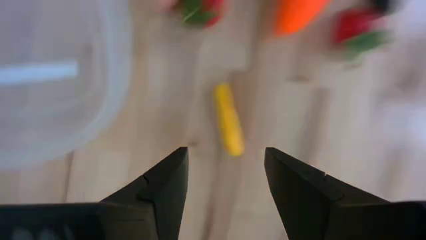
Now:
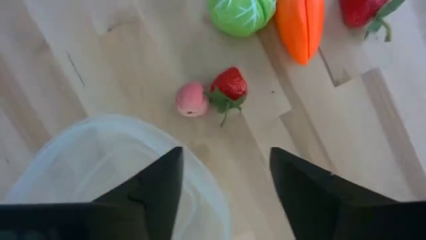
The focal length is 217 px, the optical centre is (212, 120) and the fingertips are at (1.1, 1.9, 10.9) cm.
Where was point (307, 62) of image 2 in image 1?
[283, 36]
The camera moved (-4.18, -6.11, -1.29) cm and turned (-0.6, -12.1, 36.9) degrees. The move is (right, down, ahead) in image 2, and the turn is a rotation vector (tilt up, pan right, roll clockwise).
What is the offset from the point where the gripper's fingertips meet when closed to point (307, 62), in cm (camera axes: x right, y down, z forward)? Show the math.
Same point in image 1: (283, 36)
Lens distortion: small
With the camera's turn undone = (283, 36) rotated by (0.6, 12.1, -36.9) degrees = (262, -14)
Parallax in y = -14 - 62 = -76 px
Pixels from centre = -14 - 120 = -134 px
Depth = (focal length * move down - pixels from centre * move ahead) / parallax = (217 * (-6.11) - (-134) * (-1.29)) / (-76) = (-1325.87 - 172.86) / (-76) = -1498.73 / (-76) = 19.7 cm
Right of the camera = (x - centre x) * depth / focal length = (307 - 212) * 19.7 / 217 = 8.6 cm
Down from the camera = (y - centre y) * depth / focal length = (62 - 120) * 19.7 / 217 = -5.3 cm
From the fingertips = (right, down, depth) - fingertips = (8.6, -5.3, 19.7) - (1.1, 1.9, 10.9) = (7.5, -7.2, 8.8) cm
Is that point where the fingertips would close? no
